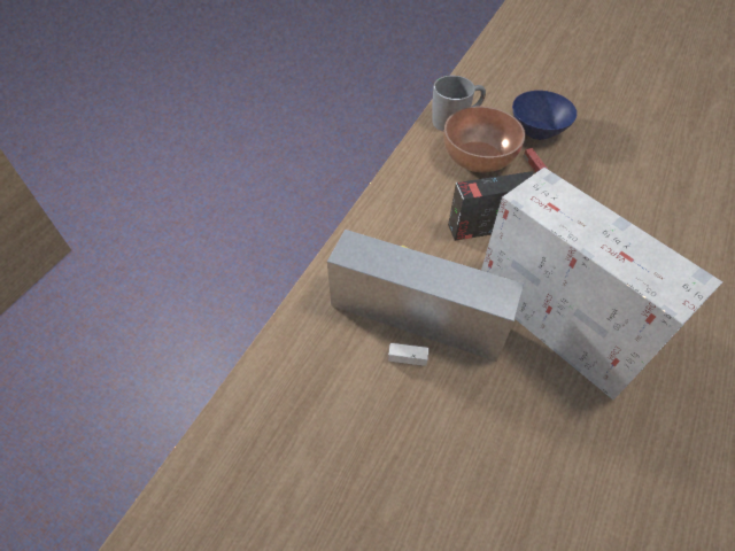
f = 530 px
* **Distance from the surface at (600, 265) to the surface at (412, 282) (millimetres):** 227mm
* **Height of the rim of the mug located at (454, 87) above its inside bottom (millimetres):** 73mm
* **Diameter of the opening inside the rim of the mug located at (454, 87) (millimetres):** 73mm
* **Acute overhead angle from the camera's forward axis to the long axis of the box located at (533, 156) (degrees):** 18°
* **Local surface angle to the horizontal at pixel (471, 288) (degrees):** 0°
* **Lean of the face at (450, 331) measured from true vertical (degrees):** 0°
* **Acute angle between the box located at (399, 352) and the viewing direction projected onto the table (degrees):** 82°
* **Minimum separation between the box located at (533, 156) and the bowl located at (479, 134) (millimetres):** 23mm
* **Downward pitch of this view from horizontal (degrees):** 54°
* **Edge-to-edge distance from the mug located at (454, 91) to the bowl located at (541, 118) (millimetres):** 56mm
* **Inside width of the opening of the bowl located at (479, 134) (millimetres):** 137mm
